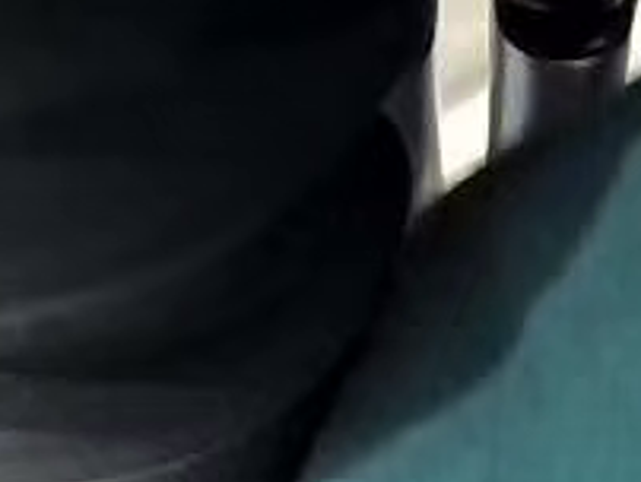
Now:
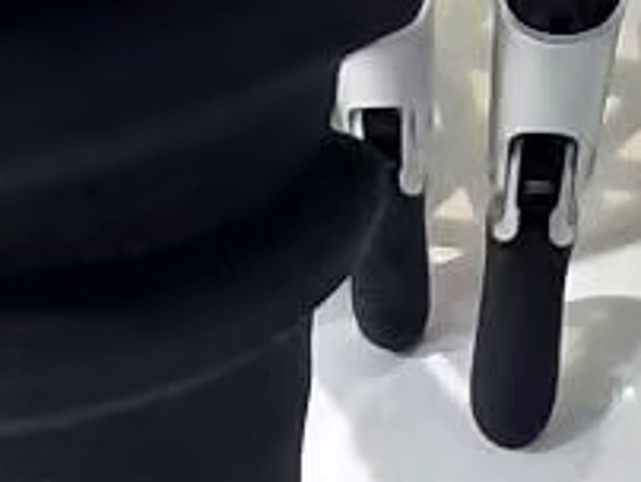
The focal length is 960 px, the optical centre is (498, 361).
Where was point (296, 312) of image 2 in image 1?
on the gripper
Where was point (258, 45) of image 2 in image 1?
on the gripper
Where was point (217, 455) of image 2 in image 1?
on the gripper
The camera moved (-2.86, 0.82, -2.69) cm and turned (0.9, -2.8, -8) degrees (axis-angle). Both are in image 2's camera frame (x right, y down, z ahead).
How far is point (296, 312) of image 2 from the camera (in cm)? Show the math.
In image 1: it moves with the camera, so can't triangulate
Depth ≈ 6.3 cm
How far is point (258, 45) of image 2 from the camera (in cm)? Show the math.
In image 1: it moves with the camera, so can't triangulate
Depth ≈ 5.2 cm
